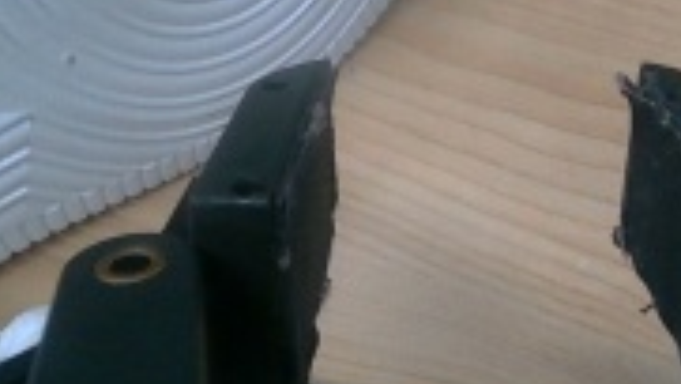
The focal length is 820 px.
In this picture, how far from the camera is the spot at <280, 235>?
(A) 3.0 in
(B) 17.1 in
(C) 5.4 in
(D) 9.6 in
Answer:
(A) 3.0 in
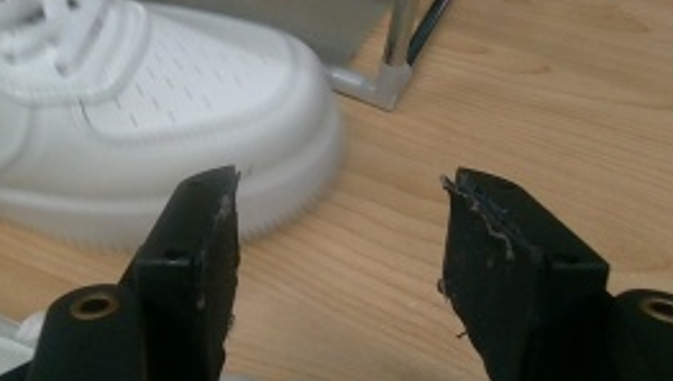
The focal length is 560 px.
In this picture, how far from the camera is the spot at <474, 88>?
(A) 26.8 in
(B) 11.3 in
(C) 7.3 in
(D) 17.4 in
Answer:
(B) 11.3 in
